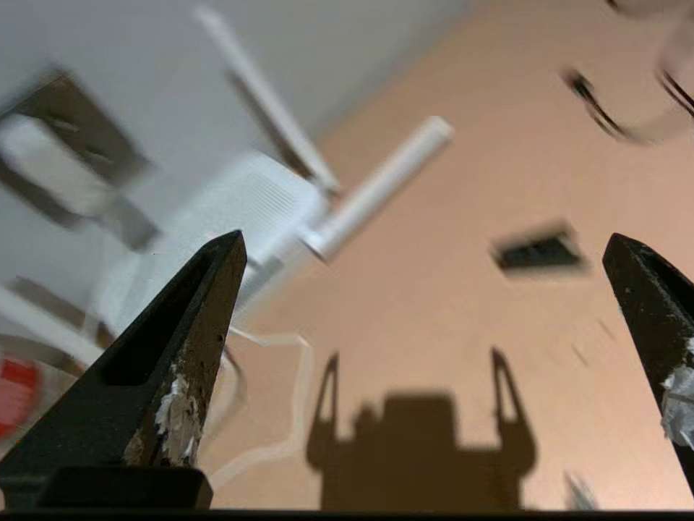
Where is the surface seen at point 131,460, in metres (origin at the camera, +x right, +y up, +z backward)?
(-0.029, -0.027, -0.066)

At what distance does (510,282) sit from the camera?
342mm

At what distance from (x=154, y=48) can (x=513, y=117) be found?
305 mm

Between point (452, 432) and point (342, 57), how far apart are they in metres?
0.385

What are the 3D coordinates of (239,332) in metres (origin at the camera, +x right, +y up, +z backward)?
(-0.092, -0.062, -0.419)

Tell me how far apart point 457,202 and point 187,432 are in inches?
13.59

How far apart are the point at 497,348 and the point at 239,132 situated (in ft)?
1.022

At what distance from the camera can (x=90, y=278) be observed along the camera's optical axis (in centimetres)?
43.7

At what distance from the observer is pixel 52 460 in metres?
0.064

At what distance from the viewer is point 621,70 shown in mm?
400

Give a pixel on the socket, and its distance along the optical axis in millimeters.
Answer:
(45, 155), 334 millimeters

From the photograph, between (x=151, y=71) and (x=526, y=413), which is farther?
(x=151, y=71)

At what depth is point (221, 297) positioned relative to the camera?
10.5 cm

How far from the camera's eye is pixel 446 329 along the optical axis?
345 mm

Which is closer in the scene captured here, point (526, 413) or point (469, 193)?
point (526, 413)

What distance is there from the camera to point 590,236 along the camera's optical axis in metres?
0.334

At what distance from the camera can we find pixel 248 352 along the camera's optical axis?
0.406 m

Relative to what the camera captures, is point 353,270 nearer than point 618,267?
No
